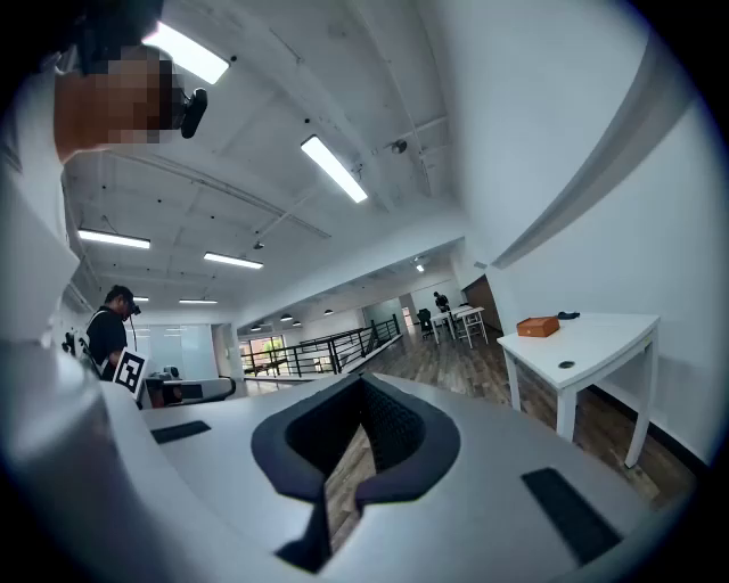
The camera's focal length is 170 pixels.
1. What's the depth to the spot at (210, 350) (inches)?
172.6 in.
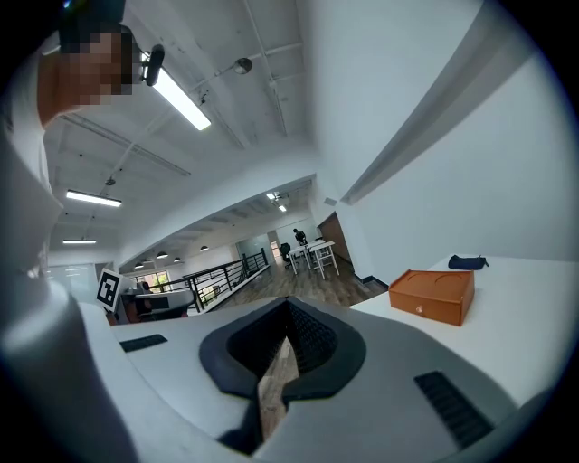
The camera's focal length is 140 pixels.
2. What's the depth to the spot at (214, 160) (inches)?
108.0 in.
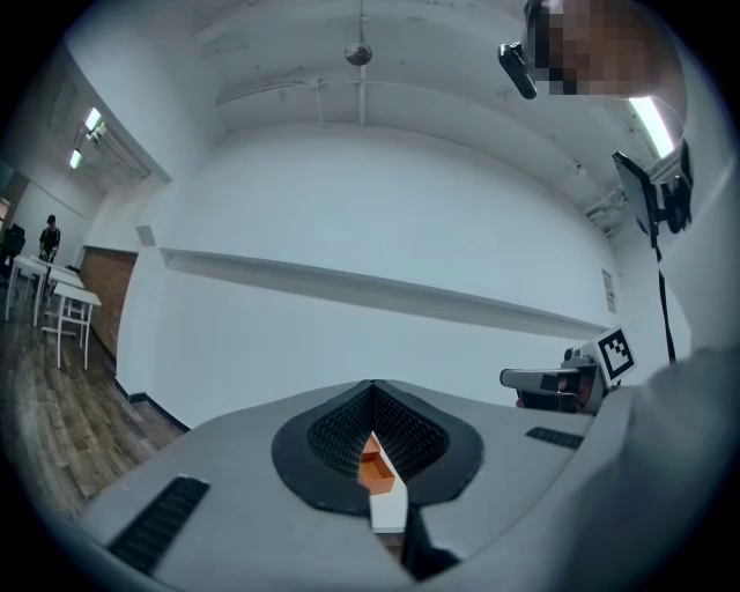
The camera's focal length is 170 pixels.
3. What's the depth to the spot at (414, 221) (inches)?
42.6 in.
